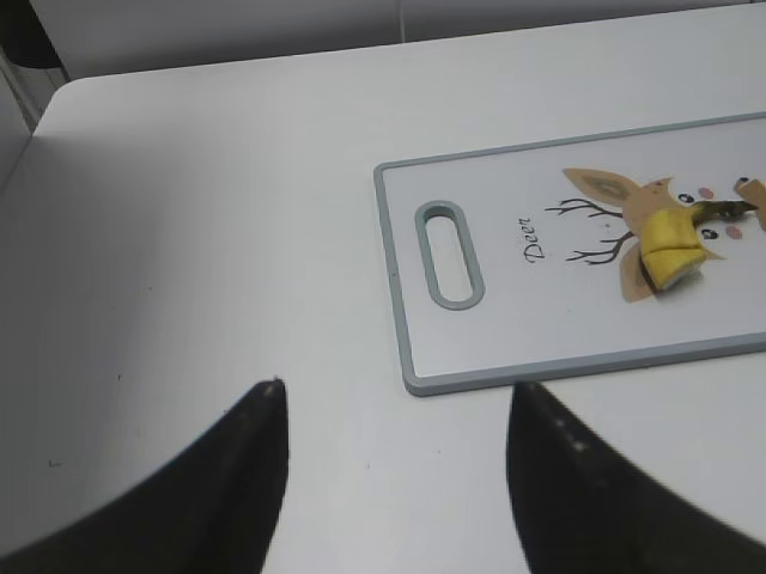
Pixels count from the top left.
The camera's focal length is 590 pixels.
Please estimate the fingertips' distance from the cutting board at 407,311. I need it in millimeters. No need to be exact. 298
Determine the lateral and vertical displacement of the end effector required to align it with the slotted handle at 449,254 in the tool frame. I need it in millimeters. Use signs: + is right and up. [44, -75]
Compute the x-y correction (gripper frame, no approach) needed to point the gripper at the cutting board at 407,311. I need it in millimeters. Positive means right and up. [11, -103]
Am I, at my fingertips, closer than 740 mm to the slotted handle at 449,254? yes
